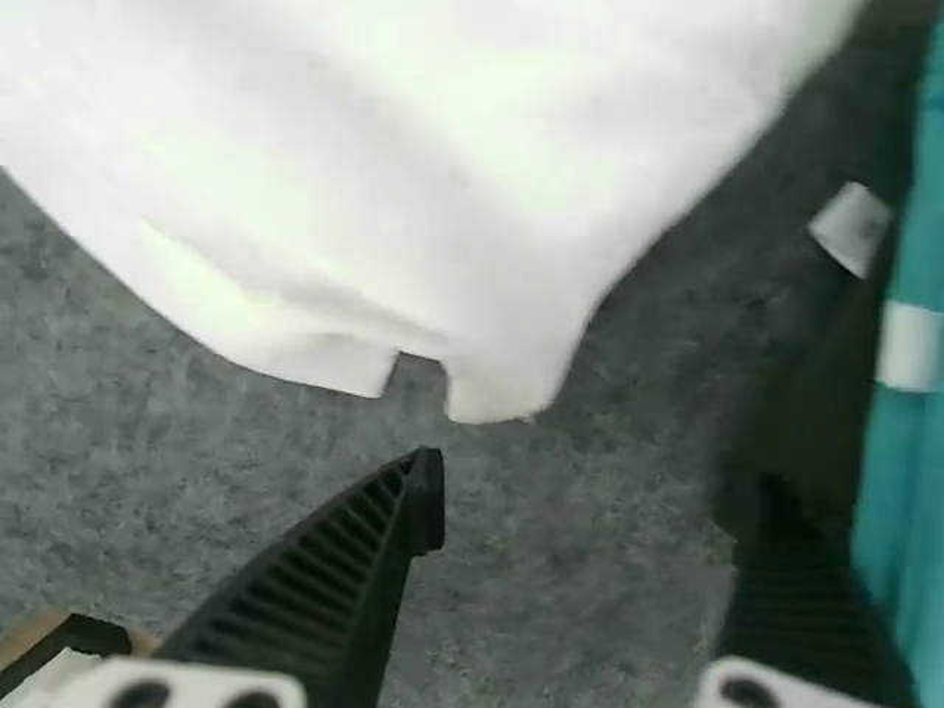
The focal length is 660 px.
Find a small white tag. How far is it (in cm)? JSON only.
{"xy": [851, 227], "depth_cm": 14.4}
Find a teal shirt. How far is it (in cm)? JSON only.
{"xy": [922, 295], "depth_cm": 11.7}
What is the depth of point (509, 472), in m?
0.165
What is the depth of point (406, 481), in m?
0.117
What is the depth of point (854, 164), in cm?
14.2
